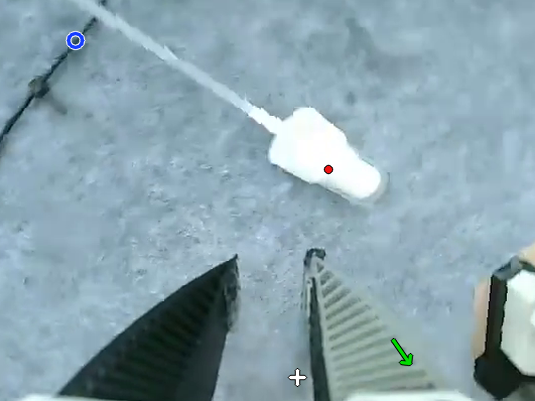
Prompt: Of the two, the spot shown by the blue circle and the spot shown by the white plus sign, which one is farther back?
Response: The spot shown by the white plus sign, I'd say.

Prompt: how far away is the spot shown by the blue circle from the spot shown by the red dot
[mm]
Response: Somewhere around 96mm.

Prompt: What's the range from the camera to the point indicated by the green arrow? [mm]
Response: That's 88mm.

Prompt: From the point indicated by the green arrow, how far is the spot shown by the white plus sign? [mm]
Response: Roughly 156mm in a straight line.

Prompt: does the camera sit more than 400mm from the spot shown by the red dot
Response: no

